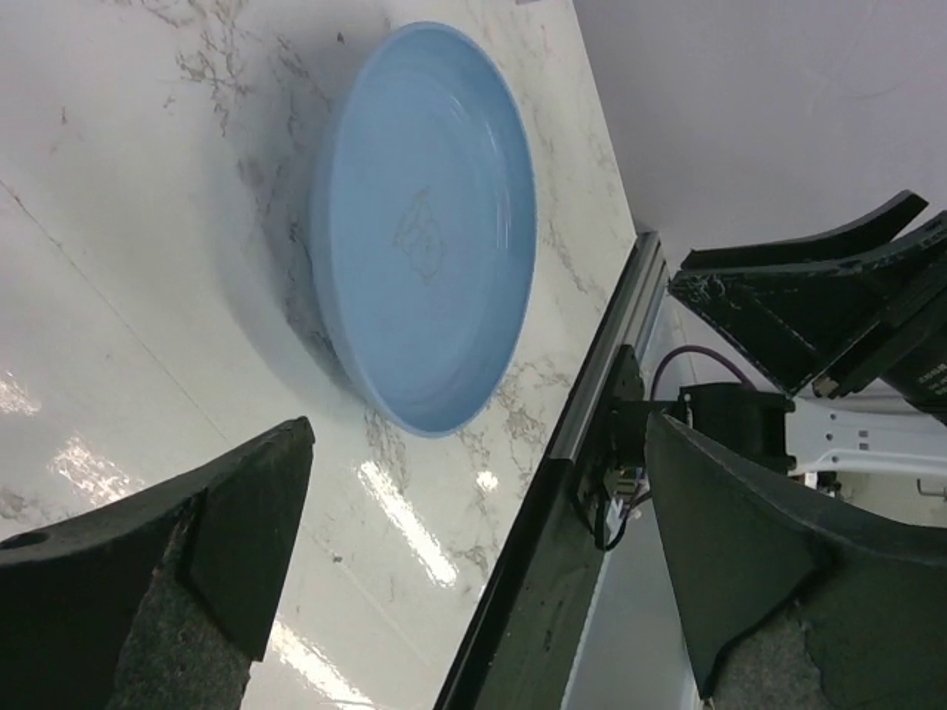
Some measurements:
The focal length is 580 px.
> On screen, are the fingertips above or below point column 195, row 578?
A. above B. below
A. above
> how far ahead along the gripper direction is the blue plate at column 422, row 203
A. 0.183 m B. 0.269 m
A. 0.183 m
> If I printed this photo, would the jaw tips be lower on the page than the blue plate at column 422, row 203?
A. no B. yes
B. yes
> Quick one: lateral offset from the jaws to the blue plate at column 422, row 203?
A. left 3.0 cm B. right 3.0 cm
A. left 3.0 cm
